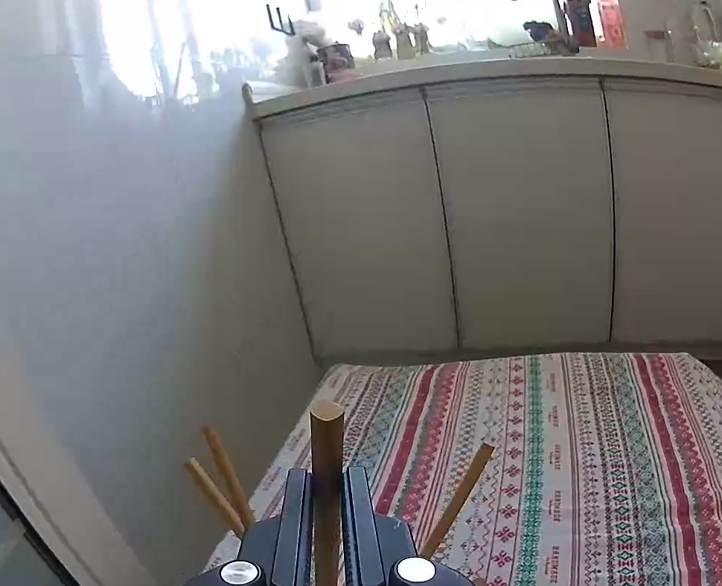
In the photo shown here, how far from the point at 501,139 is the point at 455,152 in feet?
0.357

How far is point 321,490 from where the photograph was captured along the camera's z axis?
4.38 inches

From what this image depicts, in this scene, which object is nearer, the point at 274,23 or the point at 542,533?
the point at 542,533

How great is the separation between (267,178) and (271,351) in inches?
16.68

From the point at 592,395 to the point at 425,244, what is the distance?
61.7cm

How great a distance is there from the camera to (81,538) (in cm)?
32.8

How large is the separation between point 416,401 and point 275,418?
528 millimetres

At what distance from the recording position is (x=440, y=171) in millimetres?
1004

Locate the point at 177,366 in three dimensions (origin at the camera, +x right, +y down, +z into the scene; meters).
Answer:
(-0.303, 0.116, 0.706)

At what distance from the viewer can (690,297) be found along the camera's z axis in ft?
3.101

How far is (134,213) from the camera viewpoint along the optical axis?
0.639m

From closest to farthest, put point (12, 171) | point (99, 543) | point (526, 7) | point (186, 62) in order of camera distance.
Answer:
point (99, 543) < point (12, 171) < point (186, 62) < point (526, 7)

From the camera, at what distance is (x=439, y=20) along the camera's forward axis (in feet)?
4.547

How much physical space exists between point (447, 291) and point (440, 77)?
0.511m

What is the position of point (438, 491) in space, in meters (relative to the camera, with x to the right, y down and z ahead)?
(0.082, 0.200, 0.431)

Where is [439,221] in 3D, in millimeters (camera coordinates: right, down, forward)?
(182, -170, 1049)

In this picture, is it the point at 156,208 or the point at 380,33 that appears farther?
the point at 380,33

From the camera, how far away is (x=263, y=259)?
1036 mm

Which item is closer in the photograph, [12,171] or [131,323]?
[12,171]

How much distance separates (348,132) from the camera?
3.335 feet

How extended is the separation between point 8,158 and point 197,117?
455 mm

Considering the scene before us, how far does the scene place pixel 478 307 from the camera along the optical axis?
110.5cm

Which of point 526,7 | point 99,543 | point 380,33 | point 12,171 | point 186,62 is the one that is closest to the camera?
point 99,543
